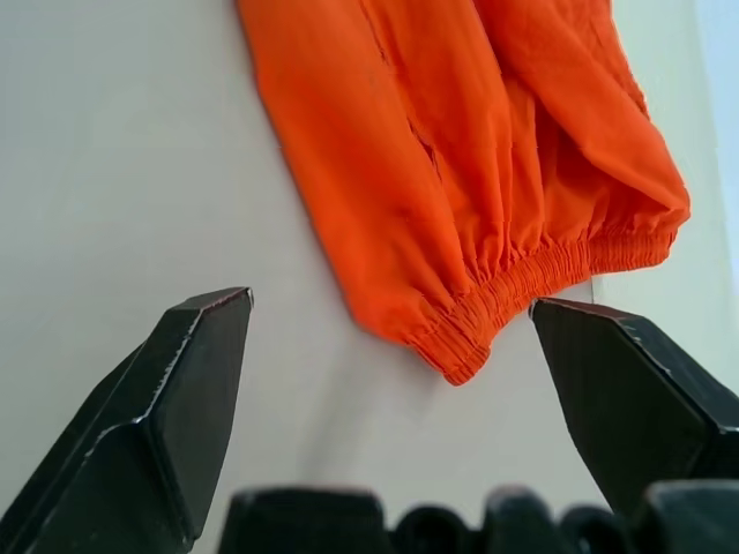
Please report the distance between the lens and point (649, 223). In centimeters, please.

~23.2cm.

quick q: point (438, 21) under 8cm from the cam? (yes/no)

No.

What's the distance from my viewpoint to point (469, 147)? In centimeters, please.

~18.9cm.

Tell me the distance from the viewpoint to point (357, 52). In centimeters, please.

~17.1cm.

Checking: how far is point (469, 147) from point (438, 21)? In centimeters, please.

~5.3cm.

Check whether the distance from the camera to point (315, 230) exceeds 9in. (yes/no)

No.

